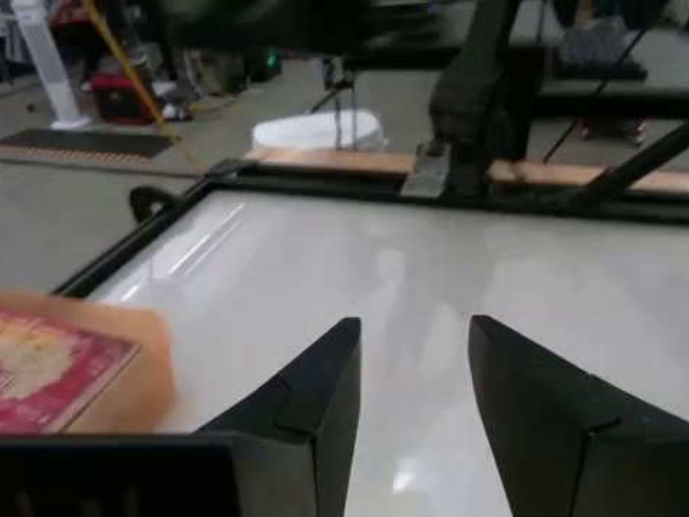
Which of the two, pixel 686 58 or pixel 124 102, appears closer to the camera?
pixel 686 58

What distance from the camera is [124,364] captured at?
32.0cm

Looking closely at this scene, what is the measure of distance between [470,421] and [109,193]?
2.990 metres

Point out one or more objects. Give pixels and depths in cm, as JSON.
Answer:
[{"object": "bag", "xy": [5, 376], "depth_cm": 30.9}]

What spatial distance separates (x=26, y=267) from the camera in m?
2.247

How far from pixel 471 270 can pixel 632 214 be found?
21.6 cm

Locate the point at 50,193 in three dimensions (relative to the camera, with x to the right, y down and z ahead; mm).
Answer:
(-1790, -399, 2947)

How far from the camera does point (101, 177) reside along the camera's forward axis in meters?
3.074

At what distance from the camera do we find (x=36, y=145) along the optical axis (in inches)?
143.69

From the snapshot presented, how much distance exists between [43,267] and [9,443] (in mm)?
2583

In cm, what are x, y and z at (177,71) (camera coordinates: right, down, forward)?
(-158.9, -178.8, 454.6)

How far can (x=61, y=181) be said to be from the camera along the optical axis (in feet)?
10.118

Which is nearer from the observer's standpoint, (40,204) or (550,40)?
(550,40)

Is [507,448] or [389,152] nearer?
[507,448]

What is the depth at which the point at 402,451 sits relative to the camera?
12.31 inches

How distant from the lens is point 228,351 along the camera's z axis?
41.2cm

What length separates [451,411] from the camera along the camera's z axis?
33.7 centimetres

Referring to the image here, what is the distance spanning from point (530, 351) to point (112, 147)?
3.885 meters
